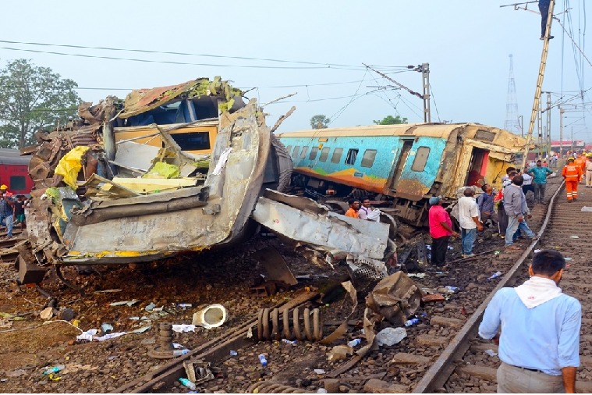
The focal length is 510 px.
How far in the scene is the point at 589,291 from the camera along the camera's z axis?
7.12 meters

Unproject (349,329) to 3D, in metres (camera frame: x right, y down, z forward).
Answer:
(0.65, 1.59, 6.18)

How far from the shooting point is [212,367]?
17.2ft

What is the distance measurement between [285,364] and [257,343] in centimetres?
73

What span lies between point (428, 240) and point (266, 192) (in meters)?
6.30

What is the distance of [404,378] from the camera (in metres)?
4.65

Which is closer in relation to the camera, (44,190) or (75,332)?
(75,332)

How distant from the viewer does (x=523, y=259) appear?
8797 mm

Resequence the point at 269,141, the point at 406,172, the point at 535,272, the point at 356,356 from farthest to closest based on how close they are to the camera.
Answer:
the point at 406,172 → the point at 269,141 → the point at 356,356 → the point at 535,272

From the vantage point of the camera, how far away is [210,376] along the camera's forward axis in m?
5.01

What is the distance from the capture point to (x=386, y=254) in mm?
7324

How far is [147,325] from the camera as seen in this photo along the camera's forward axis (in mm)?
6891

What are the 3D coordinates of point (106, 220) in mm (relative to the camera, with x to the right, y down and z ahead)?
(-2708, 329, 7355)

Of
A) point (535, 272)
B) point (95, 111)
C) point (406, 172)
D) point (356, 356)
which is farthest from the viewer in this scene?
point (406, 172)

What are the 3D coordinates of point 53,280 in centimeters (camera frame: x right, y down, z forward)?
(-439, 150, 932)

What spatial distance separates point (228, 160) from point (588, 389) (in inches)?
205

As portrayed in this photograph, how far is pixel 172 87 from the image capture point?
35.3ft

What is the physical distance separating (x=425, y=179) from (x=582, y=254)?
4.33m

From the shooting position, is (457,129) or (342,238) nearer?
(342,238)

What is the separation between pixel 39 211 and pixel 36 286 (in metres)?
1.98

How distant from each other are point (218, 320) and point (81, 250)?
2208 millimetres

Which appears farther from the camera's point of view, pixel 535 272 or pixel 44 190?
pixel 44 190

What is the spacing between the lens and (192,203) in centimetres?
714
